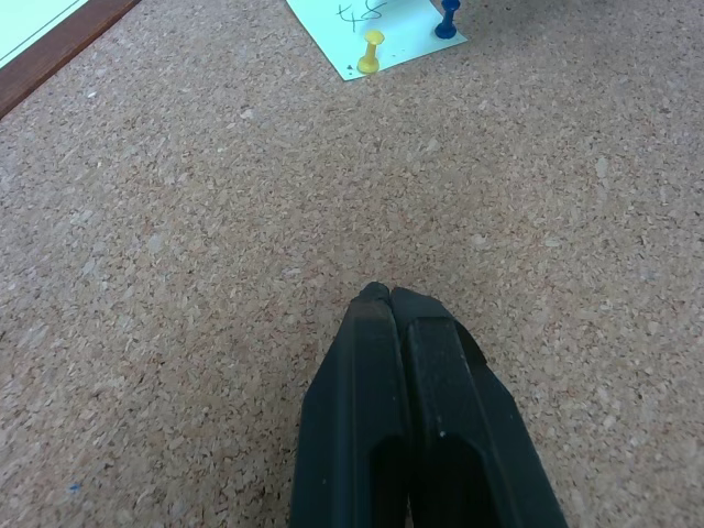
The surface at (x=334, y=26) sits 165 millimetres from the camera.
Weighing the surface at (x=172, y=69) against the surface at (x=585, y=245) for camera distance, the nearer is the surface at (x=585, y=245).
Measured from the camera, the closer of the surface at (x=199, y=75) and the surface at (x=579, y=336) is the surface at (x=579, y=336).
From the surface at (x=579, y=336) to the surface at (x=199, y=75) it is 147 millimetres.
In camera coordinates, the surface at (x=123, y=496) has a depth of 88 millimetres.
